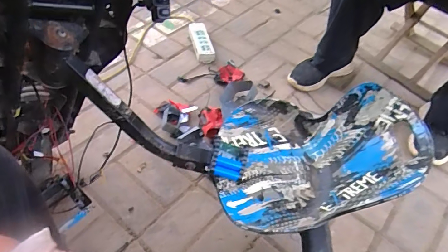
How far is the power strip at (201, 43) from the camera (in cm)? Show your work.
Edges: (194, 22), (209, 63)
True size ≈ 15.4 cm
Size in pixels = √((209 − 194)² + (63 − 22)²) = 44 px
Focal length ≈ 340 px
Depth = focal length × true size / size in pixels = 340 × 15.4 / 44 = 119.0 cm
